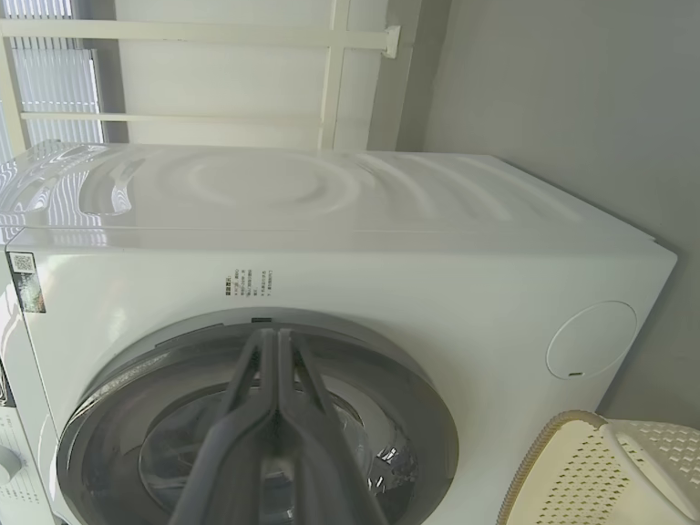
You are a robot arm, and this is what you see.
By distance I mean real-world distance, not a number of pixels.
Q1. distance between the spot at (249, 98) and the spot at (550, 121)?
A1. about 72 centimeters

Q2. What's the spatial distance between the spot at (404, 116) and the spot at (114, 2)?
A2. about 75 centimeters

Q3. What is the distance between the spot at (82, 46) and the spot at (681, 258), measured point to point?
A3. about 124 centimeters

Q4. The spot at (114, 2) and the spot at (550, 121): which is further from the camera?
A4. the spot at (114, 2)

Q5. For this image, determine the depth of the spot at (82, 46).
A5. about 100 centimeters

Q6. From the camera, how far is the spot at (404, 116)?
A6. about 109 centimeters

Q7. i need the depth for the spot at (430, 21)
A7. about 101 centimeters

